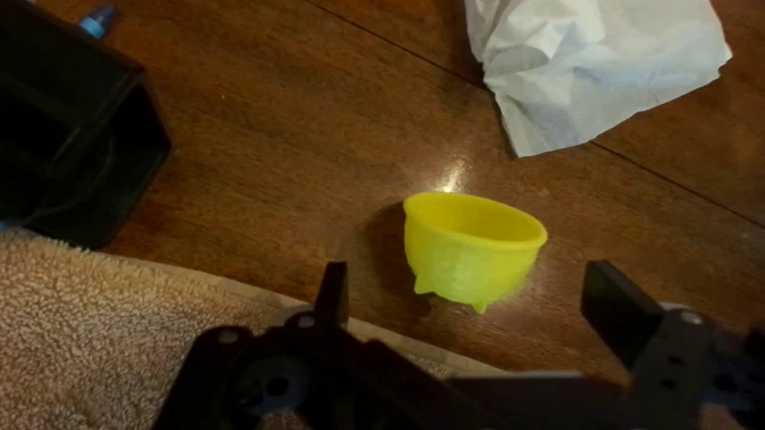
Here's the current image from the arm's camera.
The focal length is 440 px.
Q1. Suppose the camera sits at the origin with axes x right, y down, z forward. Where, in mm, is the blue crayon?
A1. (-118, -80, 179)

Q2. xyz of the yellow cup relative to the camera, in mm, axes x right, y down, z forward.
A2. (32, 8, 157)

